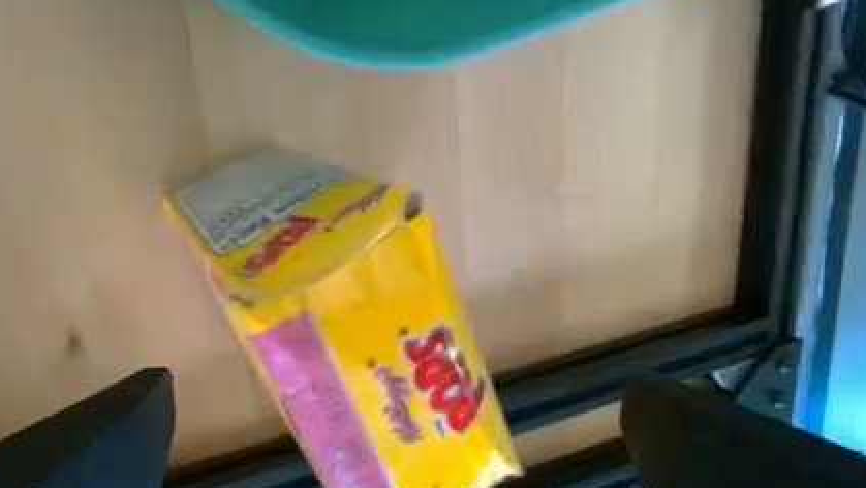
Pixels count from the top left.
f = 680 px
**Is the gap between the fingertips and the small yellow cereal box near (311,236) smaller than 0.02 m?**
No.

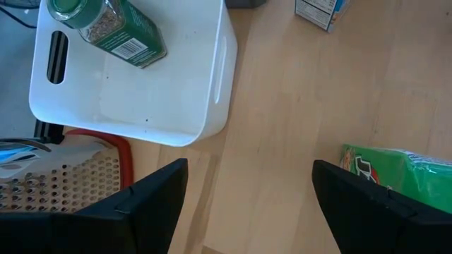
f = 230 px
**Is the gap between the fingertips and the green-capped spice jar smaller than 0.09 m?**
No.

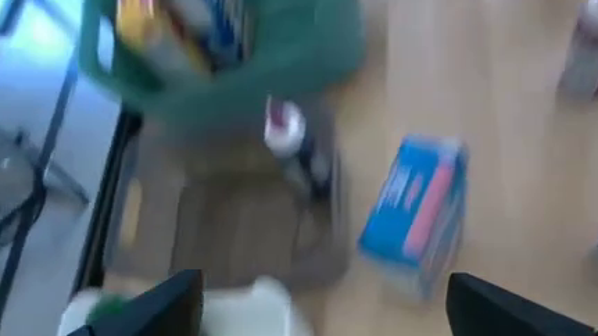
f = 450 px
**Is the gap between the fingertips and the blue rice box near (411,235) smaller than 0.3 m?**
Yes.

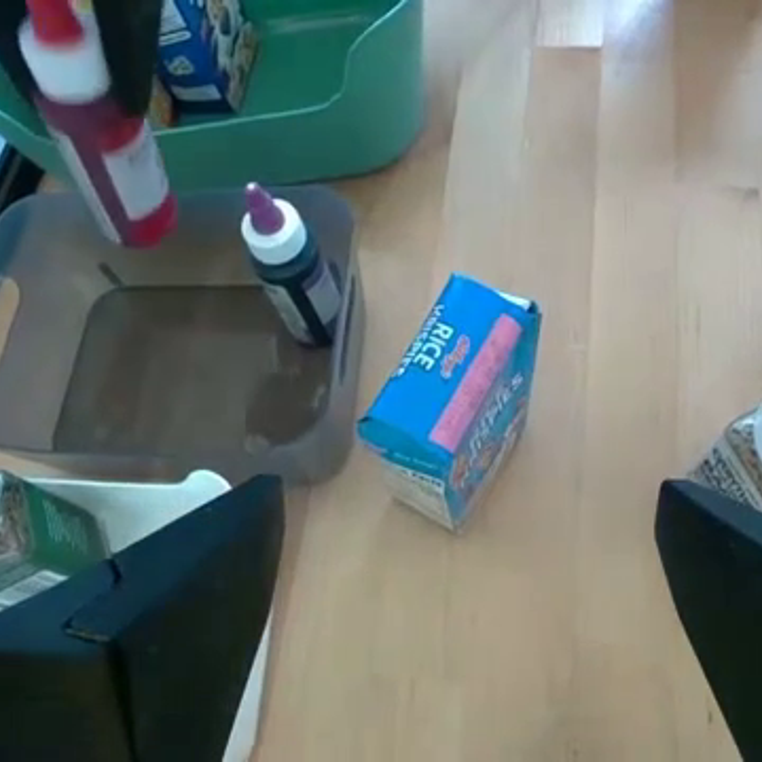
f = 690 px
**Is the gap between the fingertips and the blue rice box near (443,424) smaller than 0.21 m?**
Yes.

